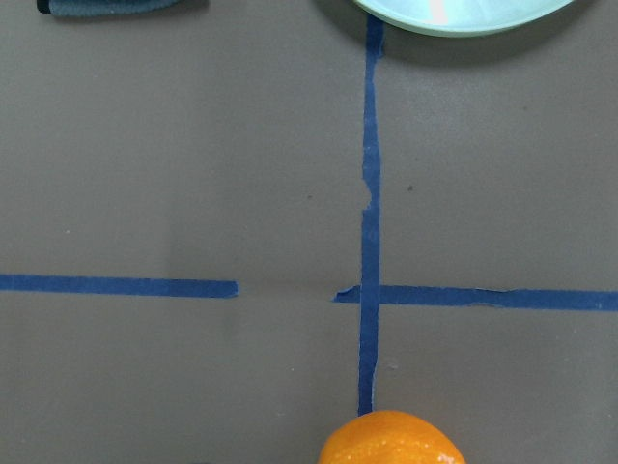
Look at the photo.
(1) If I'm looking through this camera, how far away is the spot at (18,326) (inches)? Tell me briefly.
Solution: Close to 10.4 inches.
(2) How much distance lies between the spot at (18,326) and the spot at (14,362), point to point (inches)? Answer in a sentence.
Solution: That's roughly 0.8 inches.
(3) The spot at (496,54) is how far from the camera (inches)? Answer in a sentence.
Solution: That's 9.7 inches.
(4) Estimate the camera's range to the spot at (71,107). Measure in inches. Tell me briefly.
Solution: Somewhere near 10.9 inches.
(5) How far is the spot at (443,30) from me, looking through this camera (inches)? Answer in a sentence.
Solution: It's about 9.2 inches away.
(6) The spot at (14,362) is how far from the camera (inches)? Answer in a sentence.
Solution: The spot at (14,362) sits about 10.3 inches away.
